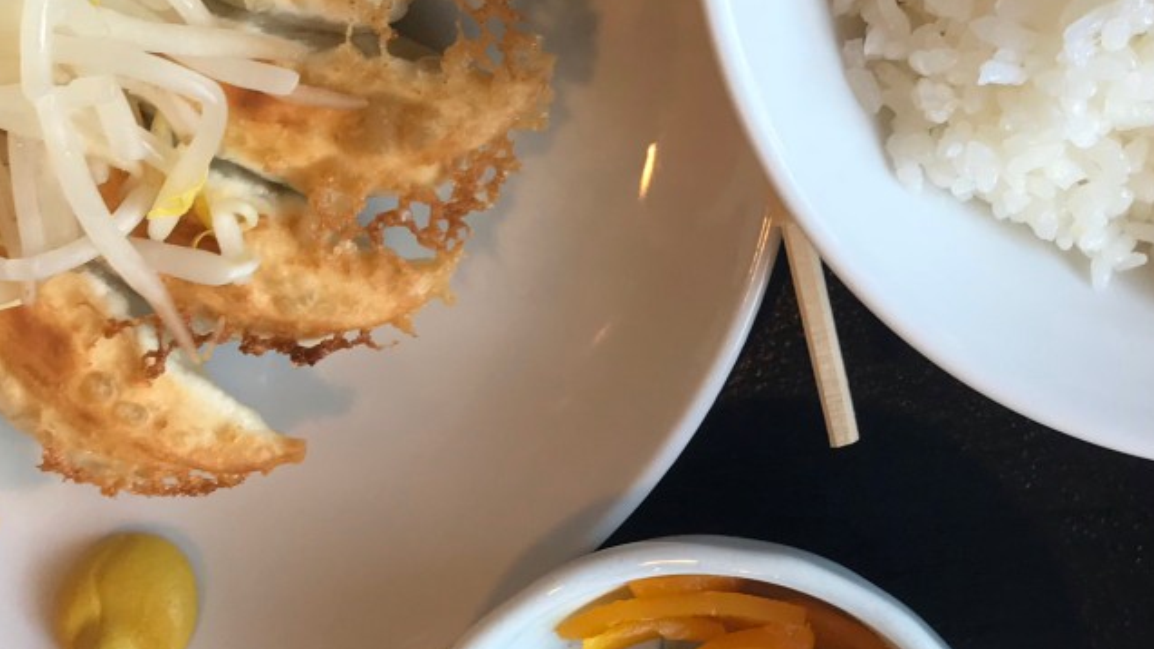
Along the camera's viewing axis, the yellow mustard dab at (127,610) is 36 cm out.
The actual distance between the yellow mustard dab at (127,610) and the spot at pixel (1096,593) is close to 17 cm.
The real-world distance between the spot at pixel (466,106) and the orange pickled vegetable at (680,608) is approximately 10 cm.
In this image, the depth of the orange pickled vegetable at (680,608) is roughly 36 cm.
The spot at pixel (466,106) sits 34 cm from the camera.
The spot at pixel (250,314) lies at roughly 35 cm from the camera.
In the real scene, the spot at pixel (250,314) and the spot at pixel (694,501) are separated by 9 cm, point to point.
